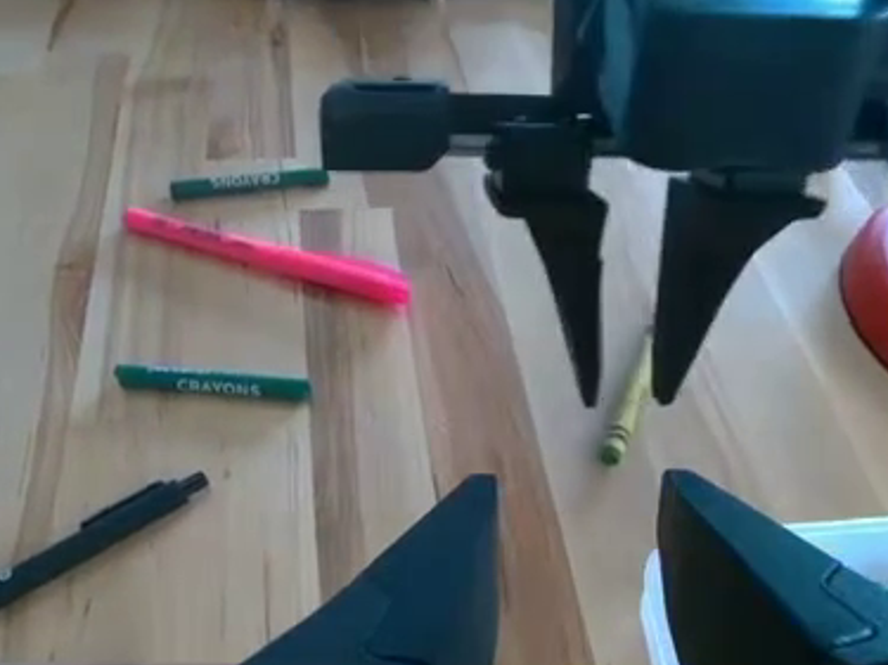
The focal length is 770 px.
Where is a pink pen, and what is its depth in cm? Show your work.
Location: (354, 275)
Opposite edges: (125, 214), (409, 291)
Span in the image = sqrt((409 - 125)**2 + (291 - 214)**2) = 294 px
True span ~ 13.5 cm
Depth = focal length * true span / span in the image = 770 * 13.5 / 294 = 35.4 cm
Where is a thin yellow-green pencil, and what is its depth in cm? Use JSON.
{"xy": [633, 396], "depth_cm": 32.5}
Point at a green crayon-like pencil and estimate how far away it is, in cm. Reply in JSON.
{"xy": [174, 379], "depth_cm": 29.9}
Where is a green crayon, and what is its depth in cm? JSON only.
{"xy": [264, 181], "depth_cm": 37.4}
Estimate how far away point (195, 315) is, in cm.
32.5
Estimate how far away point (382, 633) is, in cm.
6.3
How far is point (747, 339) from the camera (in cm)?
35.7
